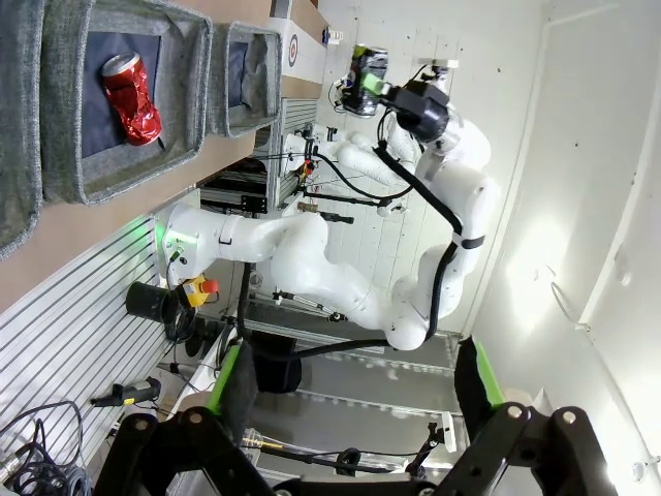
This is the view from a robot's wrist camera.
Could you tell me how far apart the spot at pixel (443, 409) and the spot at pixel (126, 468) really are? Reply in plain English. I get 3.604 m.
Compute the depth of the spot at pixel (126, 468) in camera coordinates. Reply in plain English. The spot at pixel (126, 468) sits about 0.074 m away.
Is it more than 1.8 m from the camera to the spot at pixel (379, 35)? Yes.
Could you tell me how far apart the spot at pixel (25, 115) and the spot at pixel (482, 101) really are? Reply in plain English. Estimated: 3.684 m.
Ranking the spot at pixel (219, 250) and the spot at pixel (25, 115) by distance from the camera, which comes out farther? Reply in plain English. The more distant is the spot at pixel (219, 250).
What is the distance between the camera and the spot at pixel (227, 468)? Reply in plain English. Roughly 0.082 m.
Please tell me the depth of the spot at pixel (482, 101) as seen from the camera. Reply in plain English. 3.197 m or so.
What is the true 3D distance from the spot at pixel (227, 468) to the spot at pixel (219, 250)? Reply in plain English. roughly 0.850 m
